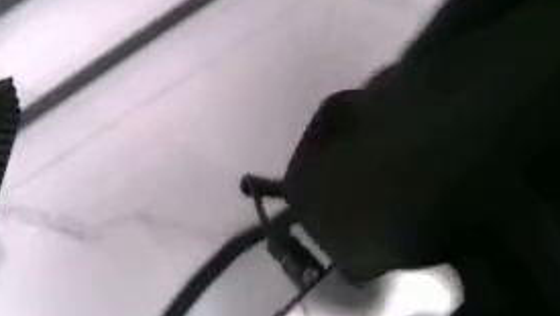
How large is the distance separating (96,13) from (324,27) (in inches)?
11.00

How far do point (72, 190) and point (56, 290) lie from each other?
112mm

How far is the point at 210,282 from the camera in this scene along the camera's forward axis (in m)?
0.73

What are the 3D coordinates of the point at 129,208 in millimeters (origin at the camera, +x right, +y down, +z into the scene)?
(-171, 57, 741)

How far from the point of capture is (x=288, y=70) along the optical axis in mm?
783

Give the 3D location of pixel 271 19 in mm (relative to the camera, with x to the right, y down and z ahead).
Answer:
(-11, -168, 796)

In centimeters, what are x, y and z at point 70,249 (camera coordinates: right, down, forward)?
(-23.5, 10.3, 73.0)

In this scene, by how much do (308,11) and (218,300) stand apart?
1.165 feet

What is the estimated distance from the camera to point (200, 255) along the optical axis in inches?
28.90

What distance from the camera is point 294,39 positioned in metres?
0.79

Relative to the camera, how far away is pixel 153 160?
75.4cm

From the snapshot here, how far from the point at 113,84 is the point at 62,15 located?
11.4 centimetres

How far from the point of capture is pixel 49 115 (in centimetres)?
76.0

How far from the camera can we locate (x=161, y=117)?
2.510 feet

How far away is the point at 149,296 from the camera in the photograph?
72.3 centimetres

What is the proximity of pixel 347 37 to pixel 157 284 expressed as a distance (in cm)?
36.1

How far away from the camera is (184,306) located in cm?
72.3

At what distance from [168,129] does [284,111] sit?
13.7 centimetres
